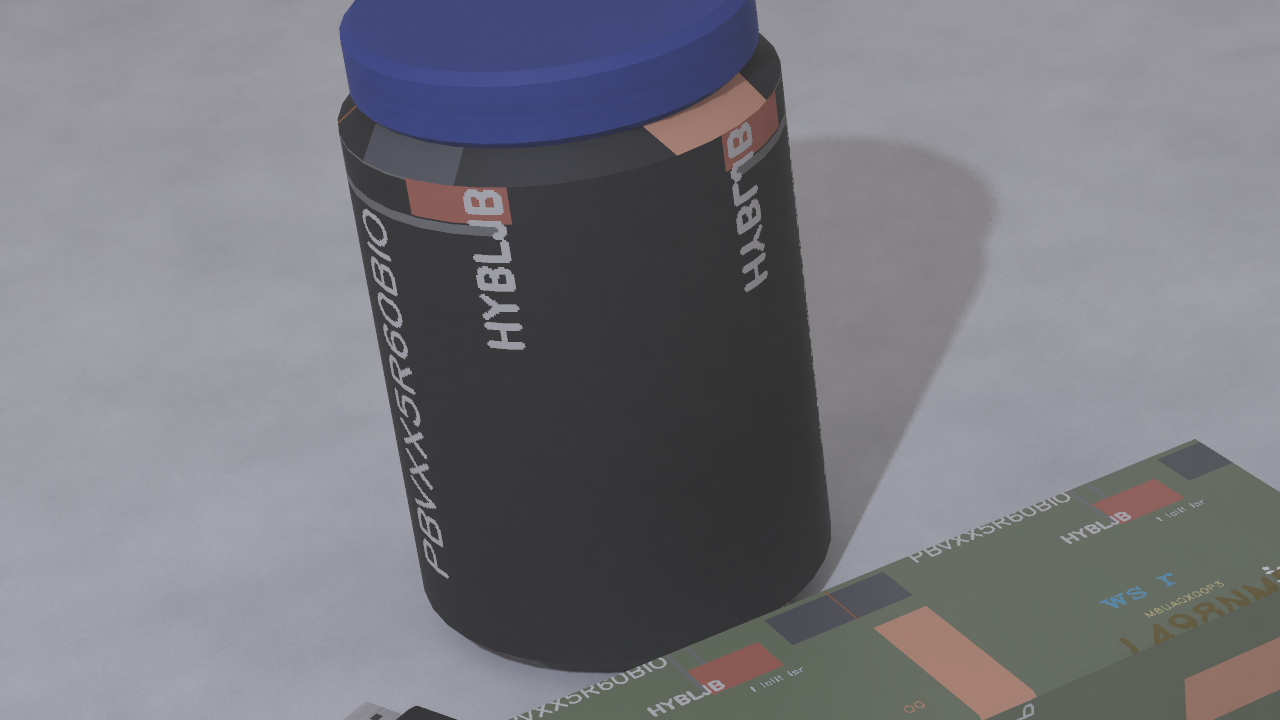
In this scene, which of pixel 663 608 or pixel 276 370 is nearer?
pixel 663 608

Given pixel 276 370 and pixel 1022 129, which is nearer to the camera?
pixel 276 370

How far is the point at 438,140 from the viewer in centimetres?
53.8

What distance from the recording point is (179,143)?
84.7 cm

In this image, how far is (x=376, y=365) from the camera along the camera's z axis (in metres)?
0.714

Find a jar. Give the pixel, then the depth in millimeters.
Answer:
(588, 316), 545 millimeters

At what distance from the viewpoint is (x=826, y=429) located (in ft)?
2.170

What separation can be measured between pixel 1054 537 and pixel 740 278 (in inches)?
2.93

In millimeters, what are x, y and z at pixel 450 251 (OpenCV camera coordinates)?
(-34, -20, 544)

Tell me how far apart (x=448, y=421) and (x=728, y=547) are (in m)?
0.059

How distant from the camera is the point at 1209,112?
0.781m

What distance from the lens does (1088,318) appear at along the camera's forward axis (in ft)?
2.268

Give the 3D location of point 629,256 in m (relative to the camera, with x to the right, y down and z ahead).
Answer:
(-0.002, -0.019, 0.541)

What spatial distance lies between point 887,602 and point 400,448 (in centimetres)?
11.2

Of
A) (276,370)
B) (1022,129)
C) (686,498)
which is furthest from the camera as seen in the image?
(1022,129)

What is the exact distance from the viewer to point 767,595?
1.923 ft

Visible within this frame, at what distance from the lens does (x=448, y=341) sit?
21.88 inches

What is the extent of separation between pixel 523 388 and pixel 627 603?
0.050m
